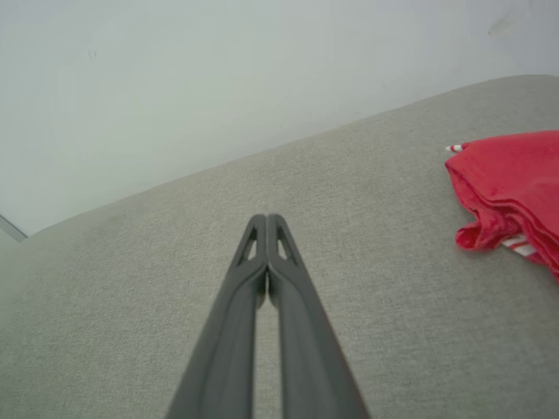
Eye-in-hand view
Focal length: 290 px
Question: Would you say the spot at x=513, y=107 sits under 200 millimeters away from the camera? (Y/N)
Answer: N

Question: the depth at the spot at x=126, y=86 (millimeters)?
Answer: It's about 590 millimeters away.

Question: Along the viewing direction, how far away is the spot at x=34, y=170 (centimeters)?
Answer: Around 74.1 centimeters.

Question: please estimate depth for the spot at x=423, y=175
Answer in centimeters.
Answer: About 29.0 centimeters from the camera.

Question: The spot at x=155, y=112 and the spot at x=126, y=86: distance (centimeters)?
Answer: About 7.8 centimeters apart.

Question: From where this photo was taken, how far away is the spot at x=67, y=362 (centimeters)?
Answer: Its depth is about 26.9 centimeters.

